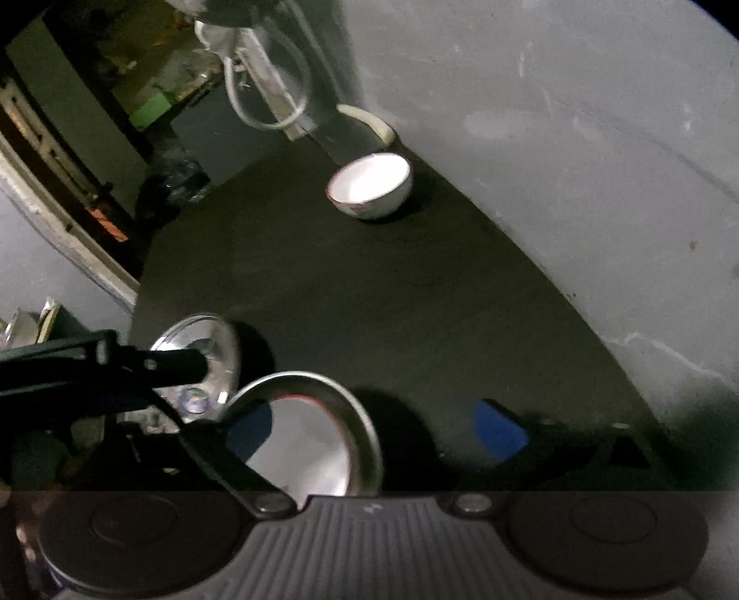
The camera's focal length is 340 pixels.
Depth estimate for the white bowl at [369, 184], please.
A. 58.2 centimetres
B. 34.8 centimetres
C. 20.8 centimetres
B
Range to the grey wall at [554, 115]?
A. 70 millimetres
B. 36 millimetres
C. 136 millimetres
C
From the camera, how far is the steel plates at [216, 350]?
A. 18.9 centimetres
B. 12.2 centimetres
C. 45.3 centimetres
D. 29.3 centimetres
D
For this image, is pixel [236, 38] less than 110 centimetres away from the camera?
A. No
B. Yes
B
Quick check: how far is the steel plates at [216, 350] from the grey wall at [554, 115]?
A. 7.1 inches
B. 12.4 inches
B
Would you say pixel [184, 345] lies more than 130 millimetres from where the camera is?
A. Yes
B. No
A
